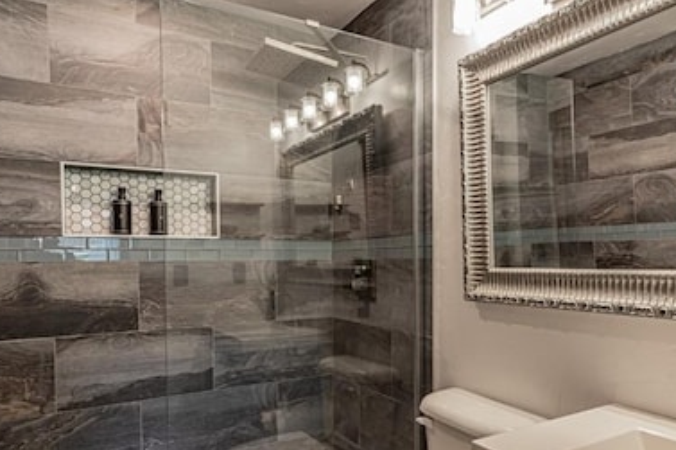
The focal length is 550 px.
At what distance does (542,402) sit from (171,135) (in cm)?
171

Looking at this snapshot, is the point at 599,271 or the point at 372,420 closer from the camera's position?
the point at 599,271

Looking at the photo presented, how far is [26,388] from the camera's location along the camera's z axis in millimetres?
2187

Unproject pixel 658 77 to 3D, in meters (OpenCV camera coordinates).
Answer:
(0.75, -0.34, 1.22)

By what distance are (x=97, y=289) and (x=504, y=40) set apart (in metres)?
1.79

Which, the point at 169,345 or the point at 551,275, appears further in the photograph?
the point at 169,345

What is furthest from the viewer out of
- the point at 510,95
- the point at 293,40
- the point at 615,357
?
the point at 293,40

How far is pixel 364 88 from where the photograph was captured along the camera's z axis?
7.24ft

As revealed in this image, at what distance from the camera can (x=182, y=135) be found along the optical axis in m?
2.28

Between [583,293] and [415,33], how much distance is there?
1.26 m

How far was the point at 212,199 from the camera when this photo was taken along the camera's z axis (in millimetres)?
2303

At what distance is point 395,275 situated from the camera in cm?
216

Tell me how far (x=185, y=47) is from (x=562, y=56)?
1.37m

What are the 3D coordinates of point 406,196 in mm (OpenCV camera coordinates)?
(276, -109, 2160)

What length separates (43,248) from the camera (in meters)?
2.25

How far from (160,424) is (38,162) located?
3.77ft

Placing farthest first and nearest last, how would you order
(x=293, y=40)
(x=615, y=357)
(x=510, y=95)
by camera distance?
(x=293, y=40), (x=510, y=95), (x=615, y=357)

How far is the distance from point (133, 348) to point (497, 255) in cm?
154

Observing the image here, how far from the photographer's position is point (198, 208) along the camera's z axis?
7.74 ft

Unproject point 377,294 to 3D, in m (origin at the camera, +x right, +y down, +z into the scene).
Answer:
(0.17, 0.29, 2.20)

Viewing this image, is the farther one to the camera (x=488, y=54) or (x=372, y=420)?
(x=372, y=420)

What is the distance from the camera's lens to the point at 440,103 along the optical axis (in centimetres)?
199

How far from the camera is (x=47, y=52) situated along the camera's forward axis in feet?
7.60
